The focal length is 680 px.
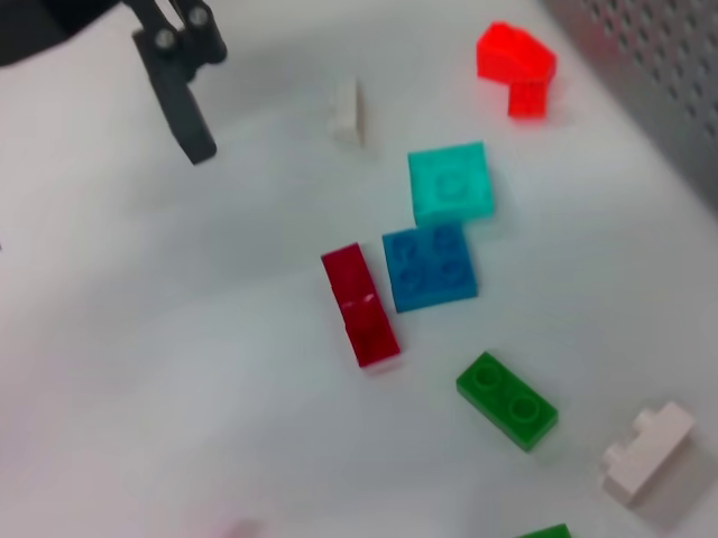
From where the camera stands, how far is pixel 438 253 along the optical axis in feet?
0.860

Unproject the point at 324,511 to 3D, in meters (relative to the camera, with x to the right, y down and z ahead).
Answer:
(-0.014, 0.080, 0.228)

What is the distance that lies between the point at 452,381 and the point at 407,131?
0.123 meters

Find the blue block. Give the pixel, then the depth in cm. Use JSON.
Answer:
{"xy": [429, 267], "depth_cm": 26.0}

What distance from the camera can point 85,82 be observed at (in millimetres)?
369

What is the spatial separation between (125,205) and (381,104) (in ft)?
0.422

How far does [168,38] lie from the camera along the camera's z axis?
0.710ft

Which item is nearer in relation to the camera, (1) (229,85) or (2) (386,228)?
(2) (386,228)

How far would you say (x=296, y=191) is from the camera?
0.303 m

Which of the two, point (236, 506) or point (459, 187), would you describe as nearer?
point (236, 506)

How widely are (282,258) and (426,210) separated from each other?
0.064 metres

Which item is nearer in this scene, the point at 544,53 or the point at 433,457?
the point at 433,457

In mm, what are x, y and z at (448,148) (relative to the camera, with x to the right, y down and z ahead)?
(34, -52, 286)

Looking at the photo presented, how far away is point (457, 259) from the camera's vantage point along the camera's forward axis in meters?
0.259

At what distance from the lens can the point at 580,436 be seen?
0.742 feet

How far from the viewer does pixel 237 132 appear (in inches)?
12.96

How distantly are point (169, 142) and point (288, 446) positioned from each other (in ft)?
0.558

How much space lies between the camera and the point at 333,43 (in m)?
0.349
